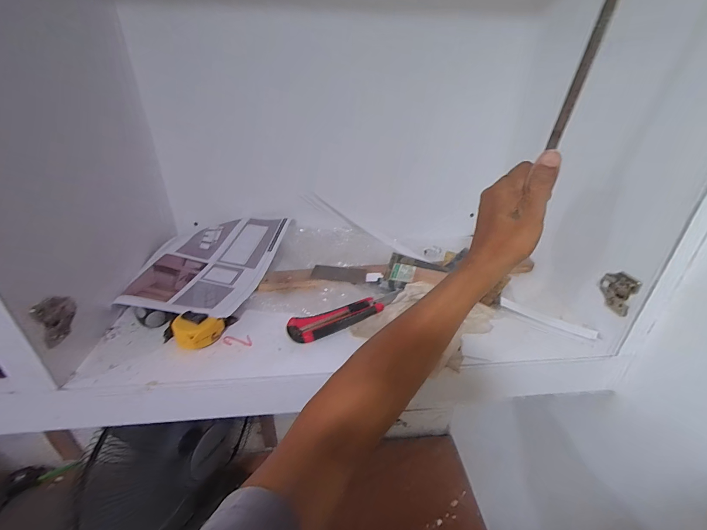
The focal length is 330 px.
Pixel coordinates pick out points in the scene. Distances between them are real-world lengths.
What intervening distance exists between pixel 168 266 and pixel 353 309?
33.1 centimetres

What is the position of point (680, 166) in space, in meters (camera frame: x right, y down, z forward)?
(0.360, -0.108, 0.359)

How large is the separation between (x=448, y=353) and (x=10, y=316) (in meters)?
0.685

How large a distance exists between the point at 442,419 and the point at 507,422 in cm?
45.8

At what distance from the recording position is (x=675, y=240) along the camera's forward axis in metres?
0.372

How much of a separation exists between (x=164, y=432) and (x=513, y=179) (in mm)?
752

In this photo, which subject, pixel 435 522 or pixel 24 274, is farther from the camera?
pixel 435 522

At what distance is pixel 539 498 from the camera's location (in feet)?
2.194

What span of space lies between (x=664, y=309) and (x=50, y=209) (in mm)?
740

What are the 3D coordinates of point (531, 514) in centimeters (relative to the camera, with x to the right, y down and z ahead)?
(38.2, 53.7, 70.3)

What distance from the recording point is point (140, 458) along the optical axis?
2.064 ft

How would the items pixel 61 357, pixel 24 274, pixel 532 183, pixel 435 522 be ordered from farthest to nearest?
1. pixel 435 522
2. pixel 24 274
3. pixel 61 357
4. pixel 532 183

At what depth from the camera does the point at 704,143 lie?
1.096ft

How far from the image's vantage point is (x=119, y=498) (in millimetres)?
620

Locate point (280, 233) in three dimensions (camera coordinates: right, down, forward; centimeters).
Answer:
(-14.5, -6.3, 64.7)

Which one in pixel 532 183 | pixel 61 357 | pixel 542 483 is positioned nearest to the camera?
pixel 532 183

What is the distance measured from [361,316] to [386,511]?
0.786 meters

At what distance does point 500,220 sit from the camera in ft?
1.090

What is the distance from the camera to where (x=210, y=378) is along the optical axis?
0.396 m

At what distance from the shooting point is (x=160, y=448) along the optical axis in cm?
65.7

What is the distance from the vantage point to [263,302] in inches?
20.38

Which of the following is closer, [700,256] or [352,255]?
[700,256]

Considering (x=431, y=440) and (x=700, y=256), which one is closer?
(x=700, y=256)
